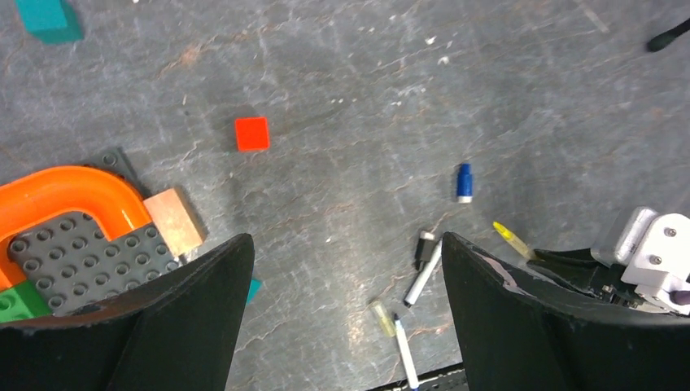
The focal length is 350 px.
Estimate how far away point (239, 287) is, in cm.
13.0
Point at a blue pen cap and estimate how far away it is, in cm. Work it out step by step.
Position in the image: (464, 182)
Edges: (463, 203), (466, 163)
Size in pixels = √((466 - 463)² + (203 - 163)²) = 40 px
Physical size ≈ 4.2 cm
Distance = focal length × physical size / size in pixels = 350 × 4.2 / 40 = 36.8 cm
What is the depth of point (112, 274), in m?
0.27
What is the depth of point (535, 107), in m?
0.41
